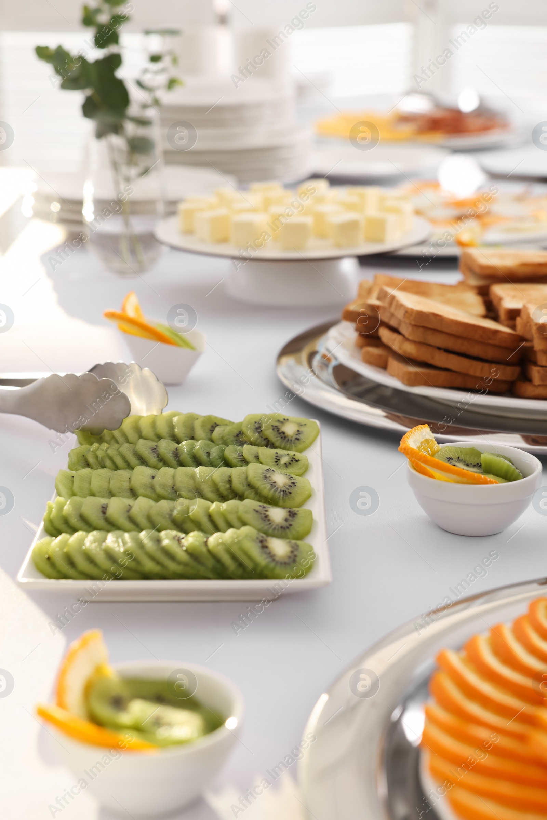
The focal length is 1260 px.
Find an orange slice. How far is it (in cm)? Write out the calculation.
Location: (90, 730)
Edges: (36, 710), (157, 750)
Span in the image = sqrt((157 - 36)**2 + (750 - 710)**2) = 127 px
Actual span ~ 7.3 cm
Distance = focal length * actual span / span in the image = 1260 * 7.3 / 127 = 72.4 cm
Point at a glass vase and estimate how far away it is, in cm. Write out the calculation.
Location: (124, 192)
Edges: (123, 274), (130, 111)
Span in the image = sqrt((130 - 123)**2 + (274 - 111)**2) = 163 px
Actual span ~ 18.4 cm
Distance = focal length * actual span / span in the image = 1260 * 18.4 / 163 = 142.2 cm
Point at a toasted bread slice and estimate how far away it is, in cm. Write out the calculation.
Location: (448, 320)
Edges: (379, 295), (520, 341)
Span in the image = sqrt((520 - 379)**2 + (341 - 295)**2) = 148 px
Actual span ~ 12.7 cm
Distance = focal length * actual span / span in the image = 1260 * 12.7 / 148 = 108.1 cm
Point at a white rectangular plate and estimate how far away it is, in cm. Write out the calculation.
Location: (204, 586)
Edges: (27, 589), (325, 539)
Span in the image = sqrt((325 - 27)**2 + (589 - 539)**2) = 302 px
Actual span ~ 20.4 cm
Distance = focal length * actual span / span in the image = 1260 * 20.4 / 302 = 85.1 cm
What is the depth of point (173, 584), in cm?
84.7
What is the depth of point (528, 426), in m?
1.027
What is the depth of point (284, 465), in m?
0.965
